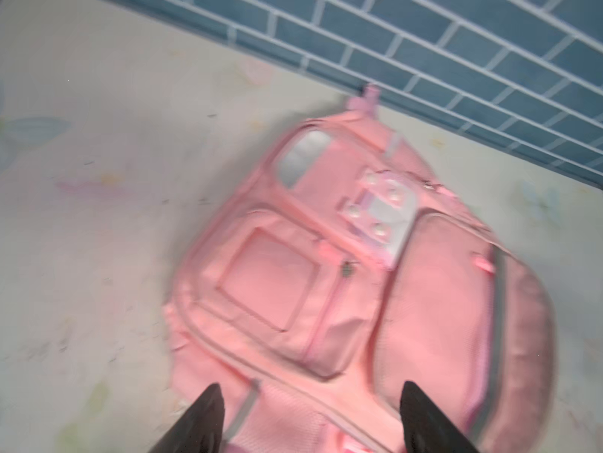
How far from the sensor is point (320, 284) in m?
0.241

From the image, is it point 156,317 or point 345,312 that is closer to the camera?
point 345,312

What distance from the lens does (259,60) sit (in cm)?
42.9

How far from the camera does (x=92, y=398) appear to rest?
235 millimetres

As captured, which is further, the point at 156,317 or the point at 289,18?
the point at 289,18

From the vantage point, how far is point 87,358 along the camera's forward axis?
245 millimetres

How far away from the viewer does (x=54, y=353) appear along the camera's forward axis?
241mm

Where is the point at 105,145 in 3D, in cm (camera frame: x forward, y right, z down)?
(32.2, -23.7, -9.0)

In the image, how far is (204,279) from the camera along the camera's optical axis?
0.738 ft

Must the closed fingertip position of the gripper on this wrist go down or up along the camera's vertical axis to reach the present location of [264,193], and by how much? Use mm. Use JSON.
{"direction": "up", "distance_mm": 91}

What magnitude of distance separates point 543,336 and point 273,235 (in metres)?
0.305

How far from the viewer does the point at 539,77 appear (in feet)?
1.372

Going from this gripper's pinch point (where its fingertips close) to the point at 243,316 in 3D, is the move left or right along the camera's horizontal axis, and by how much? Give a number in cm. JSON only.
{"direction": "left", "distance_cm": 5.4}

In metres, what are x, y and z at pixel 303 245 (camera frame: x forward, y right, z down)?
(0.254, 0.003, 0.020)

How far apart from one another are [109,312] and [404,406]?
29.8cm

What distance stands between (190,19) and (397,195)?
0.417 m

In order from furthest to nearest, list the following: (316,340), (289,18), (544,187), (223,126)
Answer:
(544,187)
(289,18)
(223,126)
(316,340)

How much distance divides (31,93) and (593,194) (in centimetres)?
100.3

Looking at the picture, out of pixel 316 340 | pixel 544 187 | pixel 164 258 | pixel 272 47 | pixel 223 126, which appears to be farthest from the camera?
pixel 544 187

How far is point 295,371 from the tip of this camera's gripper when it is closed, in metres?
0.126

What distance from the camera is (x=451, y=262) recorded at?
0.893 feet

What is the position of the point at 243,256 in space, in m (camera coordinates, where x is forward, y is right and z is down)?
(0.244, -0.056, 0.029)

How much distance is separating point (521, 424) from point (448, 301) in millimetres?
125

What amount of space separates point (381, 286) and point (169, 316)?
211 millimetres

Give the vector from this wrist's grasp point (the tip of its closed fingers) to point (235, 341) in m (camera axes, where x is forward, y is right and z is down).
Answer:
(0.126, -0.059, 0.036)

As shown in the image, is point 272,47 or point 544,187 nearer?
point 272,47

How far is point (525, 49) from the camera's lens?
39.0 centimetres
